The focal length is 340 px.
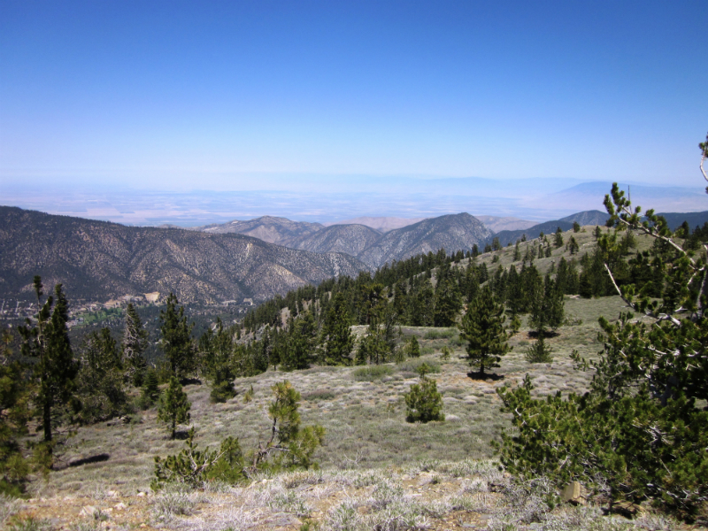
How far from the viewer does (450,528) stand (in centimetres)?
576

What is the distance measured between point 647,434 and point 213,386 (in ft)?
90.4

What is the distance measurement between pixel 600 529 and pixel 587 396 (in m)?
4.09

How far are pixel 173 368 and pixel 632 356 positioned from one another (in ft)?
115

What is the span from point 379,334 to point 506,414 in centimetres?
2418

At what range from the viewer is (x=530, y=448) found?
7480mm

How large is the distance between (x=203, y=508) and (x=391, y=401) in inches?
637

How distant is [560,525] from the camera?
5254 millimetres

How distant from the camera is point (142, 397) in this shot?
29.1 metres

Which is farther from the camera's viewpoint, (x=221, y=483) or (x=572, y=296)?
(x=572, y=296)

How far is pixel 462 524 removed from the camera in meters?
5.88

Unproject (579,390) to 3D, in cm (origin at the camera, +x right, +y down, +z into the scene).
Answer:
(1376, 765, 2106)

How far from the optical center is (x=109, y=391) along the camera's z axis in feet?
85.3

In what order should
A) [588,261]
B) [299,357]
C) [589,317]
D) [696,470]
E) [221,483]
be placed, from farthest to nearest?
[588,261], [589,317], [299,357], [221,483], [696,470]

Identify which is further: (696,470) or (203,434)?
(203,434)

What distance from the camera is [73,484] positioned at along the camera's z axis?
1127 centimetres

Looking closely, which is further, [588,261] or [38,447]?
[588,261]

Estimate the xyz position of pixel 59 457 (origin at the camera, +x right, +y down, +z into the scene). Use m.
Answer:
(-13.95, 9.08, 16.34)

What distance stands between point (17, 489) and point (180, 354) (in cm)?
2599

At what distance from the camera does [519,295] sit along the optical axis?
61281 mm

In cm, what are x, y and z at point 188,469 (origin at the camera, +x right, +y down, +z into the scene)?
(-460, 569, 961)

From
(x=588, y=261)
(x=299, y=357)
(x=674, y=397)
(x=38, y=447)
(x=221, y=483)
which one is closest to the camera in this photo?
(x=674, y=397)

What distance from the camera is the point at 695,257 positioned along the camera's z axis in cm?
832
